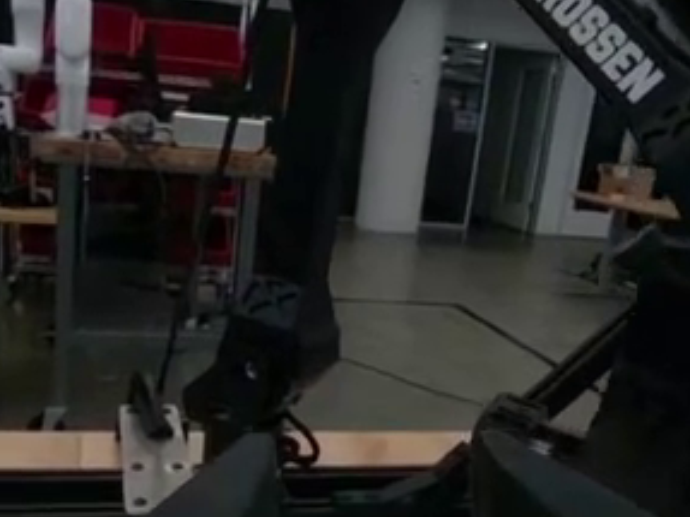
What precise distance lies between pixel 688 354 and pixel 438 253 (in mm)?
5094

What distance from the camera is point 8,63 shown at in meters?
2.419

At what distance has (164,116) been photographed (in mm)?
2897

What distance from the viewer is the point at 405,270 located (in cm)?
506.2

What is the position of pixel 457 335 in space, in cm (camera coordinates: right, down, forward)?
(56.6, 39.5, 397.2)

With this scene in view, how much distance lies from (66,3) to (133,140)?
0.437 m

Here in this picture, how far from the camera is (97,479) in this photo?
542 millimetres

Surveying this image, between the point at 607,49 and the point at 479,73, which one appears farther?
the point at 479,73

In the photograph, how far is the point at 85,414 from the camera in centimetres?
258.6

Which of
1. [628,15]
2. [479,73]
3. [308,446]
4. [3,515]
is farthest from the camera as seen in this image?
[479,73]

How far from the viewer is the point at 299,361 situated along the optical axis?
0.495 metres

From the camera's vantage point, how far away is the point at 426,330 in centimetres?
400.9

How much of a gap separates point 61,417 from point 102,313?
59.8 centimetres

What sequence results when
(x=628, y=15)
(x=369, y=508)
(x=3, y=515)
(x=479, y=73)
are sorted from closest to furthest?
(x=628, y=15) → (x=3, y=515) → (x=369, y=508) → (x=479, y=73)

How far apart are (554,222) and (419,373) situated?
113.57 inches

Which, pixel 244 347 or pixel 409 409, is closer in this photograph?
pixel 244 347

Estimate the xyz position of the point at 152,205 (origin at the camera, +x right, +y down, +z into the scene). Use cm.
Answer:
(-79.6, -21.5, 320.1)

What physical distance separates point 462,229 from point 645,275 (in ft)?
18.418

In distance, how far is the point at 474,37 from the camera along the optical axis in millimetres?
5705

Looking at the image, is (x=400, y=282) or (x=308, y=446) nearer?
(x=308, y=446)

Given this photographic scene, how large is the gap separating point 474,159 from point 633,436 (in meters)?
5.439

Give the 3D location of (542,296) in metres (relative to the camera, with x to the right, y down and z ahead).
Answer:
(1.192, 0.243, 4.826)

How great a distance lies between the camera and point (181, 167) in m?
2.434
